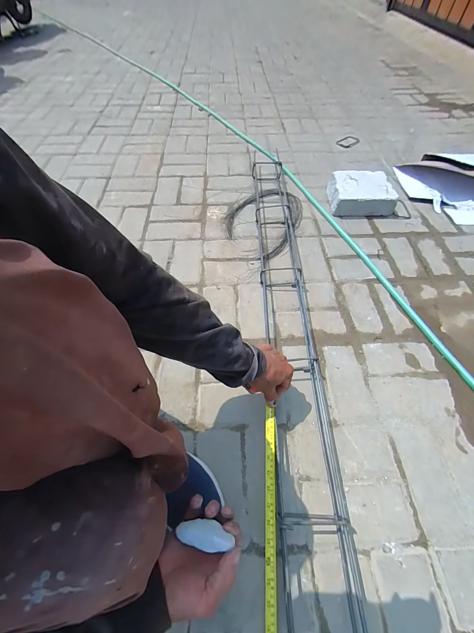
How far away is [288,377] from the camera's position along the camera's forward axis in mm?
508

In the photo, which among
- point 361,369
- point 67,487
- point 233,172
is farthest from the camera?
point 233,172

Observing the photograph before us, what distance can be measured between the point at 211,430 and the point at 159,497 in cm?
29.7

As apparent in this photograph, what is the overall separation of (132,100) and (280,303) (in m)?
1.85

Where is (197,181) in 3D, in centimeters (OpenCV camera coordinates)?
(-17.9, -60.8, 116.8)

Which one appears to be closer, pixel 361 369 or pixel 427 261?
pixel 361 369

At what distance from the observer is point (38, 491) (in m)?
0.26

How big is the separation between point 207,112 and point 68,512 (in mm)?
1947

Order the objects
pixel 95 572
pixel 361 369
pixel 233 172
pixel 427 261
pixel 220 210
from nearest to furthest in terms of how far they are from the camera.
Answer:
pixel 95 572 < pixel 361 369 < pixel 427 261 < pixel 220 210 < pixel 233 172

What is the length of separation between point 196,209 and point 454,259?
95.3 centimetres

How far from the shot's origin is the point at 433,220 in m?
1.00

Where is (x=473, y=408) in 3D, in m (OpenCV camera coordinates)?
(0.550, 0.214, 0.602)

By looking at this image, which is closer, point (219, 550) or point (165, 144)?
point (219, 550)

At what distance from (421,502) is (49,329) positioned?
0.69m

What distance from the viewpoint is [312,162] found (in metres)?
1.30

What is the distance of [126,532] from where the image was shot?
10.00 inches

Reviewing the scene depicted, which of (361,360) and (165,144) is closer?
(361,360)

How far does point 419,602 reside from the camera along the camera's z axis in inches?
16.76

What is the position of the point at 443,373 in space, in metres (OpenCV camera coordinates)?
(0.521, 0.145, 0.653)

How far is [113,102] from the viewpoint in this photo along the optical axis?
167.9cm

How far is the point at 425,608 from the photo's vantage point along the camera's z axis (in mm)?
421

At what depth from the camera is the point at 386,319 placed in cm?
75.1

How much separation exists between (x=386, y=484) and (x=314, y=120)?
1.82 metres
